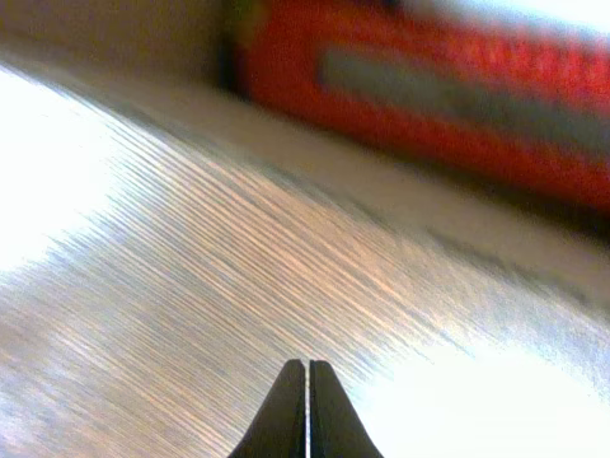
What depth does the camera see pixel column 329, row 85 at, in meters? Around 0.133 m.
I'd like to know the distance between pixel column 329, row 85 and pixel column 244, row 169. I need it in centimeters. Around 4.1 cm.
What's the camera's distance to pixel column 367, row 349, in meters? Around 0.151 m.
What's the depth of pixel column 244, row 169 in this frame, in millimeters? Around 146 mm.
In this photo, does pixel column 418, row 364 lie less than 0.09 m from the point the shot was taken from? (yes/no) No.
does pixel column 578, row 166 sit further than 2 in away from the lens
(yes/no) Yes.
